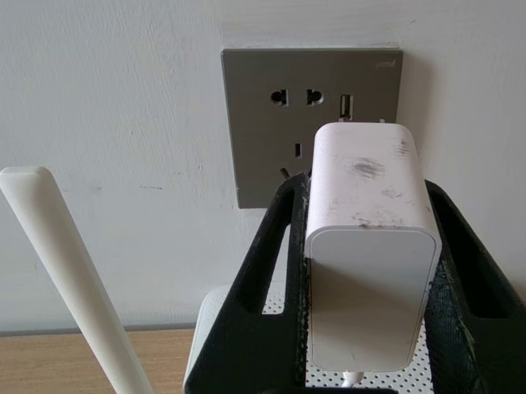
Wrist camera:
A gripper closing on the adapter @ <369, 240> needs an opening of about 0.030 m.
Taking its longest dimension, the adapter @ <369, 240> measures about 0.072 m.
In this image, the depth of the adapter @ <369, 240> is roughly 0.090 m.
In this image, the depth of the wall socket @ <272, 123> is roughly 0.211 m.
